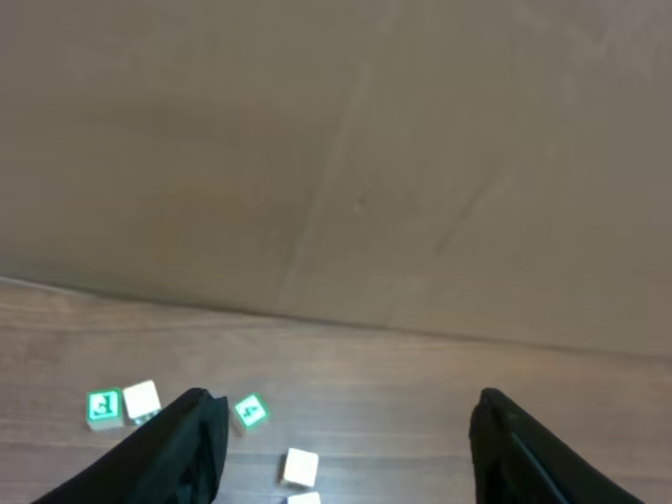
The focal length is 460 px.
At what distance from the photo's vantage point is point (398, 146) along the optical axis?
1.167 feet

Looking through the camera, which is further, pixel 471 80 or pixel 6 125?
pixel 6 125

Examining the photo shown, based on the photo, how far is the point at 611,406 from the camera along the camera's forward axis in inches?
24.80

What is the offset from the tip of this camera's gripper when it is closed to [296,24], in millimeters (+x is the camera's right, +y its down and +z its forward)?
(-23, -174, 184)

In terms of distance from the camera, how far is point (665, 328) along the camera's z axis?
2.040ft

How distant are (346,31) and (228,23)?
0.073m

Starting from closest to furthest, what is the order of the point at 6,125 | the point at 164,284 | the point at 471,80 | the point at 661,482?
1. the point at 471,80
2. the point at 6,125
3. the point at 164,284
4. the point at 661,482

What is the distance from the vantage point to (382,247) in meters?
0.462

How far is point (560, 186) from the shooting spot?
0.394m

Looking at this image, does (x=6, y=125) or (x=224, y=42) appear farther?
(x=6, y=125)

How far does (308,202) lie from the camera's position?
408 millimetres

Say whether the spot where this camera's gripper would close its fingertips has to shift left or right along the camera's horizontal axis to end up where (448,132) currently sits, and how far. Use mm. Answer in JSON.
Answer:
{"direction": "right", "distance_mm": 87}

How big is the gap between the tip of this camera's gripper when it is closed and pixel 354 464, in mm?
453

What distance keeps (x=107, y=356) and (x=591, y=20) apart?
534mm

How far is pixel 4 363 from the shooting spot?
0.472m

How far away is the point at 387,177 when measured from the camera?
0.383m

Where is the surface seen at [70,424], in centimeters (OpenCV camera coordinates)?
(-26.8, 17.5, 45.4)

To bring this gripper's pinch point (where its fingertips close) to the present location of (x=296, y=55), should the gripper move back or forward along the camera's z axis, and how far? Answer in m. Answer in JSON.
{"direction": "forward", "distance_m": 0.200}

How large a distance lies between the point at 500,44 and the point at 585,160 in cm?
14.0

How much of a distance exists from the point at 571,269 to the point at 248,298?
0.370 meters

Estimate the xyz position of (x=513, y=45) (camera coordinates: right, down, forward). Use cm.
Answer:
(11.3, -13.2, 28.9)

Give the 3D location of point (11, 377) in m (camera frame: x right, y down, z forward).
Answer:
(-0.336, 0.130, 0.465)

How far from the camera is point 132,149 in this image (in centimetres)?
36.4

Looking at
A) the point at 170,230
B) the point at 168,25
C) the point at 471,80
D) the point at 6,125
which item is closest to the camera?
the point at 168,25

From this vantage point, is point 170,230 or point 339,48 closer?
point 339,48

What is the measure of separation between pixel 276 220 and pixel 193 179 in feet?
0.276

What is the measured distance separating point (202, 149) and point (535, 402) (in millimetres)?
527
